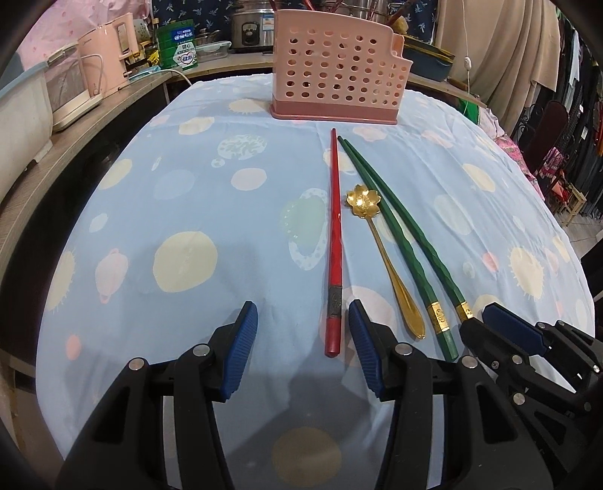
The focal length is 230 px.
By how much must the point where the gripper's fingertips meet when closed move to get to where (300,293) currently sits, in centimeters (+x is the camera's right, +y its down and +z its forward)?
(-0.1, -0.6, 0.1)

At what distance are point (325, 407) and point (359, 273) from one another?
0.082 metres

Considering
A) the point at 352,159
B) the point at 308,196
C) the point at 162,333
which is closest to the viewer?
the point at 162,333

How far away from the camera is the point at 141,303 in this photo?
11.7 cm

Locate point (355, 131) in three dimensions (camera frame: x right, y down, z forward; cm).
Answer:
(6.5, -13.6, 25.0)

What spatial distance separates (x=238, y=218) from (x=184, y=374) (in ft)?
0.387

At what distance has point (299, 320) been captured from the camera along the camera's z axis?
0.122 metres

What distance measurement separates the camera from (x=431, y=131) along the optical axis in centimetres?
28.5

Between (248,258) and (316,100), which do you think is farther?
(316,100)

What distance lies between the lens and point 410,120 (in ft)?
0.988

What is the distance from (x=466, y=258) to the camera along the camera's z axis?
0.497 feet

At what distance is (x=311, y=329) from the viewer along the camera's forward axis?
0.119 meters

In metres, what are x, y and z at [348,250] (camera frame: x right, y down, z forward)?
(0.031, 0.004, 0.151)

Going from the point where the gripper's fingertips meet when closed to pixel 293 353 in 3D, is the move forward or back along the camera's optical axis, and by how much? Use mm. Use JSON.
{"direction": "back", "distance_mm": 19}

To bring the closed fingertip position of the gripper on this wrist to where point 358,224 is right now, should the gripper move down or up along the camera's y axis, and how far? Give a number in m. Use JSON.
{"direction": "up", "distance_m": 0.050}

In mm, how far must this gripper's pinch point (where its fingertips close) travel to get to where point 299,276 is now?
17

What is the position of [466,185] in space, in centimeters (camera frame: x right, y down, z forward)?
(18.7, -6.7, 20.9)

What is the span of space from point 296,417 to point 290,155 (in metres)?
0.208

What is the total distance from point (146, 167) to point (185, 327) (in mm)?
183

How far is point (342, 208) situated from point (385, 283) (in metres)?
0.066

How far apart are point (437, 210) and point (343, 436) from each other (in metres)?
0.186

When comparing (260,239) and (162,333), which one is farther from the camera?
(260,239)

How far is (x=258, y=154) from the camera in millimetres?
209

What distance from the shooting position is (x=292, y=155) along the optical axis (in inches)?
8.26

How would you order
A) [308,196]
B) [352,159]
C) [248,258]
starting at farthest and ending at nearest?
1. [352,159]
2. [308,196]
3. [248,258]

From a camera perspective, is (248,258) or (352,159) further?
(352,159)

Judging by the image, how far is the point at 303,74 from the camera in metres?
0.218
